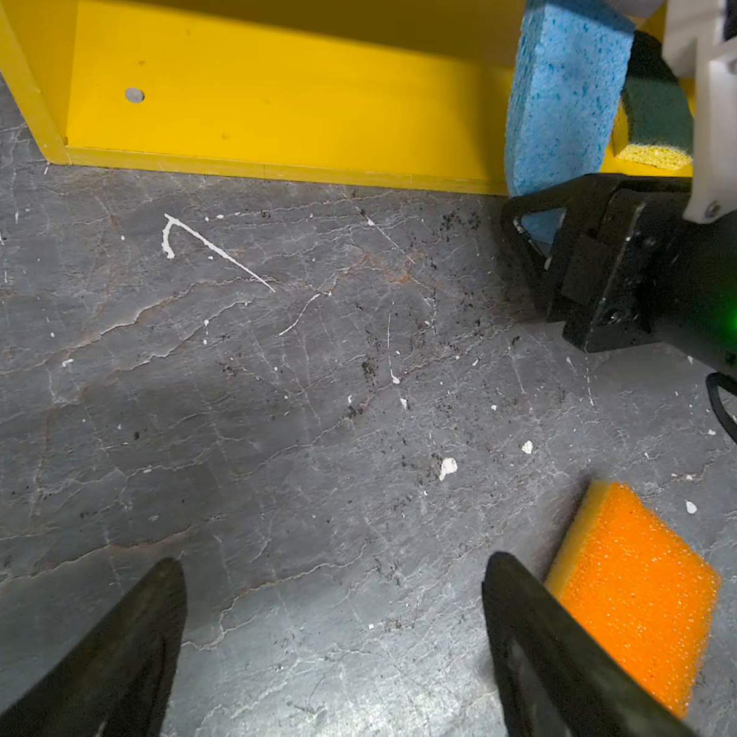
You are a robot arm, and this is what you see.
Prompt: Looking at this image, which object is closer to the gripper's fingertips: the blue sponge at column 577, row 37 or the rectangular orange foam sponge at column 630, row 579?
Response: rectangular orange foam sponge

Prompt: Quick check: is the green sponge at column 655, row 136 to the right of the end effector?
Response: Yep.

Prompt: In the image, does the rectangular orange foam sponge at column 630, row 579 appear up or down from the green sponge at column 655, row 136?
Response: down

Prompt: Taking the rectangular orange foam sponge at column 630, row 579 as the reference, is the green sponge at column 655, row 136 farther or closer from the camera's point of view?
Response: farther

